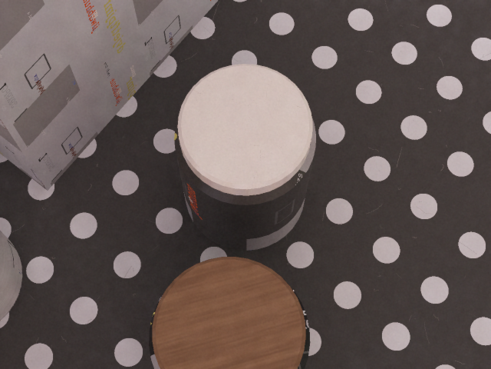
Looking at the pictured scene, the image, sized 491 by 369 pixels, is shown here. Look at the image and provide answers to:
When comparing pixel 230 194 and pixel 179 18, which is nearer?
pixel 230 194

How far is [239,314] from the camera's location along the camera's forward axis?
46.3 centimetres

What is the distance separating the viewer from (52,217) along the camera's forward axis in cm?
60.7

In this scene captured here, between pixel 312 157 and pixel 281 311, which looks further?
pixel 312 157

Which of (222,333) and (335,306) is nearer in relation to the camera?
(222,333)

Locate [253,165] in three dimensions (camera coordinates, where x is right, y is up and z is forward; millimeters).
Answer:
(4, 10, 486)

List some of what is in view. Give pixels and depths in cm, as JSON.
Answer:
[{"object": "jar", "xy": [245, 155], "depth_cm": 48.8}]

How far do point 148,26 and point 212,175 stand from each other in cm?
14.6

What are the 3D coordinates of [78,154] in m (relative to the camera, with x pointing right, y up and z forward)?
(-0.114, 0.020, 0.619)

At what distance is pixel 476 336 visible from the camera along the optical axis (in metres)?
0.582

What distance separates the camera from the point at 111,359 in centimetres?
57.7

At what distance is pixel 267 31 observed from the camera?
2.139ft

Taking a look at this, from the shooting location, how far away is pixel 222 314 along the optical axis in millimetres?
463

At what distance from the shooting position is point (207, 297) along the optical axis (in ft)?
1.527

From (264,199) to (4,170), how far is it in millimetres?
212

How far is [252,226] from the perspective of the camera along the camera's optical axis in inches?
21.30

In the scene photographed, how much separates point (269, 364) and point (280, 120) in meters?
0.131

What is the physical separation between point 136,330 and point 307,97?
0.199m
